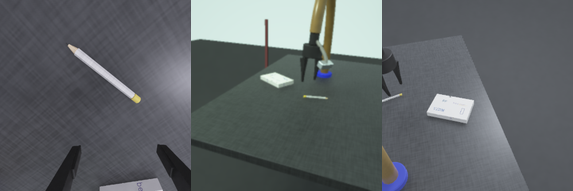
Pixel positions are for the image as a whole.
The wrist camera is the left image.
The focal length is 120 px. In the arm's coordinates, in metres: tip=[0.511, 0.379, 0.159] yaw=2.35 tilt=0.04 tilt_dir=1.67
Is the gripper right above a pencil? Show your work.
Pencil: at (104, 73)
Where the gripper would land: (112, 111)
Error right in the image ≈ -0.010 m
Error up in the image ≈ 0.053 m
Image right, in the arm's axes = (cos(yaw), sin(yaw)) = (cos(2.35), sin(2.35)) = (-0.703, 0.711)
Image up, in the arm's axes = (-sin(yaw), cos(yaw)) = (-0.711, -0.703)
Move = error right × image right + error up × image up = -0.010 × (-0.703, 0.711) + 0.053 × (-0.711, -0.703) = (-0.031, -0.044) m
Target = tip + move = (0.511, 0.379) + (-0.031, -0.044) = (0.480, 0.335) m
Length of the move = √((-0.031)² + (-0.044)²) = 0.054 m
Lined up (within 0.02 m)? 0.054 ≥ 0.02, so no
